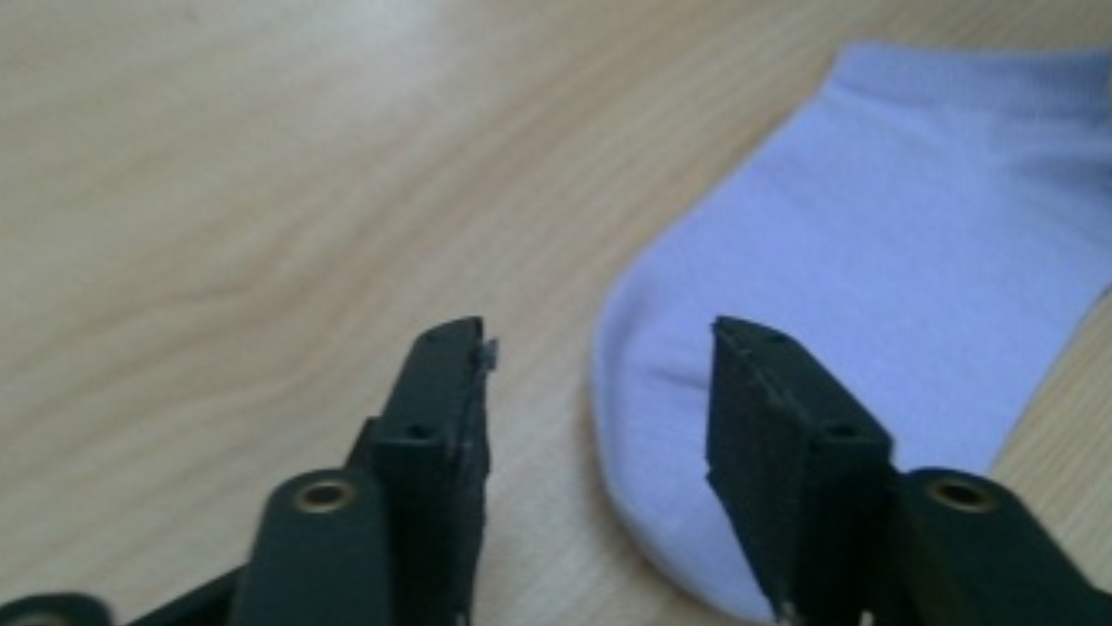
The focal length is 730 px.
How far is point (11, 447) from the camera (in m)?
0.14
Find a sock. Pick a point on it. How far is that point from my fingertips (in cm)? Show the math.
Where the fingertips would meet: at (588, 384), depth ≈ 11.4 cm
Sock: at (920, 234), depth ≈ 17.5 cm
Ahead = object depth - fingertip depth = 17.5 - 11.4 = 6.1 cm
Right of the fingertips ≈ 8.6 cm
Down from the fingertips ≈ -3.2 cm
Total distance = sqrt(ahead^2 + right^2 + down^2) = sqrt(6.1^2 + 8.6^2 + (-3.2)^2) = 11.0 cm
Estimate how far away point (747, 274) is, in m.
0.17
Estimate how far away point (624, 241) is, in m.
0.17
